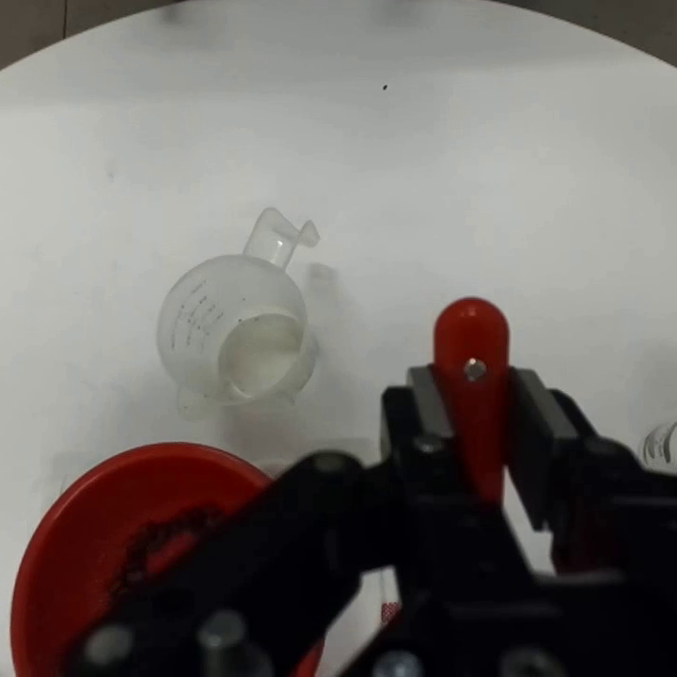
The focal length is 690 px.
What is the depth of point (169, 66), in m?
0.507
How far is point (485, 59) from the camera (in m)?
0.476
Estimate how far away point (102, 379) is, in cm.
46.4
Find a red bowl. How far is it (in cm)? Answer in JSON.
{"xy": [169, 482], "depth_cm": 38.9}
